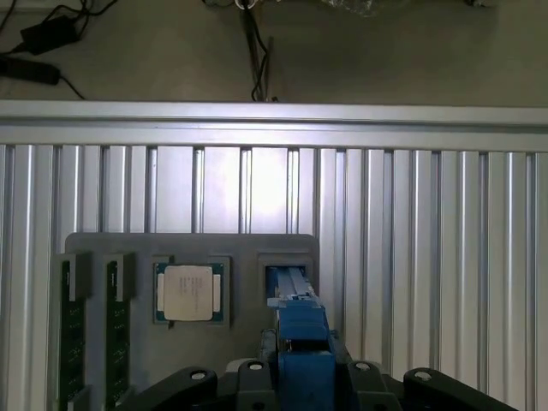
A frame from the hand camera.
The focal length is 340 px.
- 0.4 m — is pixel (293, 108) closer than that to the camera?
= Yes.
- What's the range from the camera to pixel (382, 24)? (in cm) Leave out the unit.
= 114.5
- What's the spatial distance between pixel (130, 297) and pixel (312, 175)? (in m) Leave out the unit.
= 0.174
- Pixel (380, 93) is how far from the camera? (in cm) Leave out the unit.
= 113.0
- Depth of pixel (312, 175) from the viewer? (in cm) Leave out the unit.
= 28.1
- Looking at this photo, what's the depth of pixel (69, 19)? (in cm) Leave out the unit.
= 112.3
